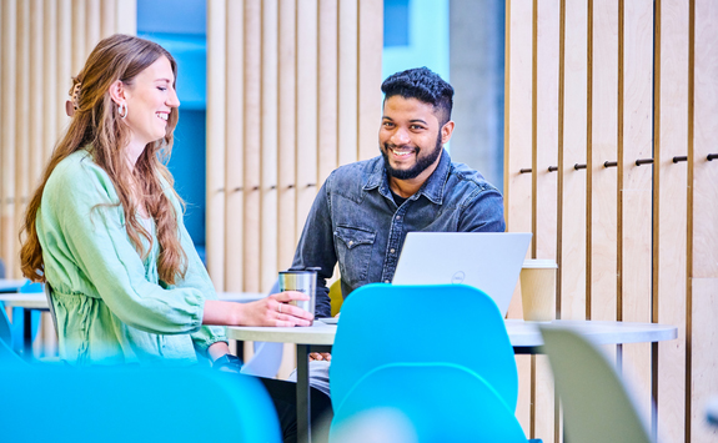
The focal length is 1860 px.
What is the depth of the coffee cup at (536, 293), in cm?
406.8
